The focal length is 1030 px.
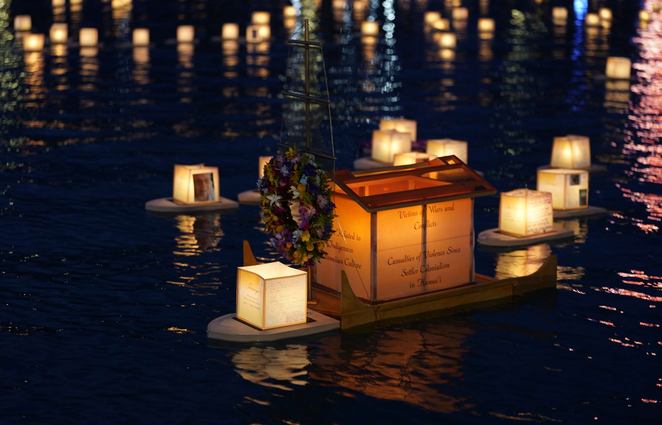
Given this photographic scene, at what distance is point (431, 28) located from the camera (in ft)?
186

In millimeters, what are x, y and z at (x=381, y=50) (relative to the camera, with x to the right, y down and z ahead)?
(2346, -7495, 47500)

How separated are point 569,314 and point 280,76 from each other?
26818 mm

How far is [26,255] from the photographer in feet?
54.7

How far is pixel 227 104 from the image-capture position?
3381 centimetres

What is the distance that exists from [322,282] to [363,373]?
9.76 feet

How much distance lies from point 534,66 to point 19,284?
32180 mm

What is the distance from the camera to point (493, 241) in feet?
59.0

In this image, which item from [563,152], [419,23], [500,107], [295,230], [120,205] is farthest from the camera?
[419,23]

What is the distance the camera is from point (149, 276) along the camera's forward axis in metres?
15.7

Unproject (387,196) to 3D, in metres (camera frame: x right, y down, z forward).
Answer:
(0.76, -0.22, 13.84)

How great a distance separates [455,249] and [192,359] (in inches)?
170

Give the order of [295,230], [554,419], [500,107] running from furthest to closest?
[500,107], [295,230], [554,419]

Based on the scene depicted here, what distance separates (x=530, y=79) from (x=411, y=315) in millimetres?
27706

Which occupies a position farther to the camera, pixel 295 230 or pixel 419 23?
pixel 419 23

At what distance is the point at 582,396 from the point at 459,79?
29673 millimetres

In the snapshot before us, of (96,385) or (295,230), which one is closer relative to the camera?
(96,385)

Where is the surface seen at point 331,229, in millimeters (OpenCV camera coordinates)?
(5, 222, 13430)

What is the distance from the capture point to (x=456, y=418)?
1068cm

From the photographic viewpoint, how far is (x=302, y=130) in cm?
1382

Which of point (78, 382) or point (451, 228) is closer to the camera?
point (78, 382)

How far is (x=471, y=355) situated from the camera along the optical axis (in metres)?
12.5

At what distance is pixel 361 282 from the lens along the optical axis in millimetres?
13977
